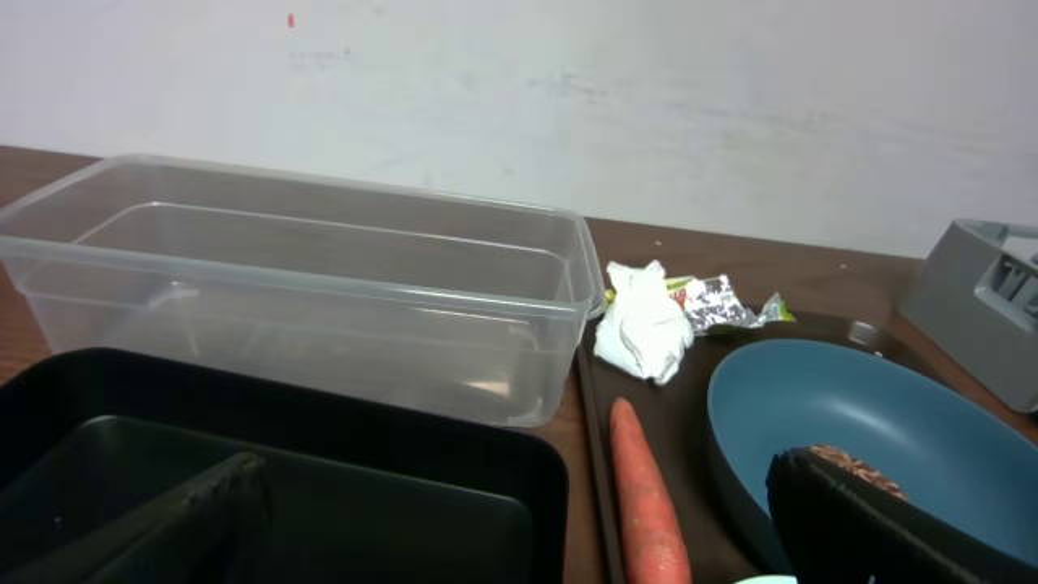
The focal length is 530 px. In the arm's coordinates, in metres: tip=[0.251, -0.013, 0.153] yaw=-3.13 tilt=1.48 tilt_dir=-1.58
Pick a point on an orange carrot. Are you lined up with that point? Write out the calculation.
Orange carrot: pixel (654, 544)
Where the gripper would land, going straight down: below the image
Gap right in the image ~ 0.084 m
Gap up in the image ~ 0.081 m
Image right, in the arm's axes = (cos(yaw), sin(yaw)) = (cos(-3.13), sin(-3.13)) = (-1.000, -0.012)
Image up, in the arm's axes = (-sin(yaw), cos(yaw)) = (0.012, -1.000)
Move = gap right * image right + gap up * image up = 0.084 * (-1.000, -0.012) + 0.081 * (0.012, -1.000) = (-0.083, -0.082) m
Target = tip + move = (0.251, -0.013) + (-0.083, -0.082) = (0.168, -0.095) m
Length of the move = sqrt((-0.083)**2 + (-0.082)**2) = 0.117 m
Lined up (within 0.02 m)? 0.117 >= 0.02, so no
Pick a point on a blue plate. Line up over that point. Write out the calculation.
Blue plate: pixel (802, 391)
Where the gripper would land, going straight down: below the image
Gap right in the image ~ 0.217 m
Gap up in the image ~ 0.208 m
Image right, in the arm's axes = (cos(yaw), sin(yaw)) = (cos(-3.13), sin(-3.13)) = (-1.000, -0.012)
Image up, in the arm's axes = (-sin(yaw), cos(yaw)) = (0.012, -1.000)
Move = gap right * image right + gap up * image up = 0.217 * (-1.000, -0.012) + 0.208 * (0.012, -1.000) = (-0.215, -0.211) m
Target = tip + move = (0.251, -0.013) + (-0.215, -0.211) = (0.036, -0.224) m
Length of the move = sqrt((-0.215)**2 + (-0.211)**2) = 0.301 m
Lined up already (within 0.02 m)? 0.301 >= 0.02, so no
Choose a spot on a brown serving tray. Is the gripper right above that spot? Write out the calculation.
Brown serving tray: pixel (672, 404)
Where the gripper would land, going straight down: below the image
Gap right in the image ~ 0.131 m
Gap up in the image ~ 0.206 m
Image right, in the arm's axes = (cos(yaw), sin(yaw)) = (cos(-3.13), sin(-3.13)) = (-1.000, -0.012)
Image up, in the arm's axes = (-sin(yaw), cos(yaw)) = (0.012, -1.000)
Move = gap right * image right + gap up * image up = 0.131 * (-1.000, -0.012) + 0.206 * (0.012, -1.000) = (-0.129, -0.208) m
Target = tip + move = (0.251, -0.013) + (-0.129, -0.208) = (0.122, -0.221) m
Length of the move = sqrt((-0.129)**2 + (-0.208)**2) = 0.245 m
Lined up (within 0.02 m)? 0.245 >= 0.02, so no
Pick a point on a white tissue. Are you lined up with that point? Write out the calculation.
White tissue: pixel (643, 338)
Where the gripper would land, going straight down: below the image
Gap right in the image ~ 0.112 m
Gap up in the image ~ 0.248 m
Image right, in the arm's axes = (cos(yaw), sin(yaw)) = (cos(-3.13), sin(-3.13)) = (-1.000, -0.012)
Image up, in the arm's axes = (-sin(yaw), cos(yaw)) = (0.012, -1.000)
Move = gap right * image right + gap up * image up = 0.112 * (-1.000, -0.012) + 0.248 * (0.012, -1.000) = (-0.109, -0.249) m
Target = tip + move = (0.251, -0.013) + (-0.109, -0.249) = (0.142, -0.262) m
Length of the move = sqrt((-0.109)**2 + (-0.249)**2) = 0.272 m
Lined up (within 0.02 m)? 0.272 >= 0.02, so no
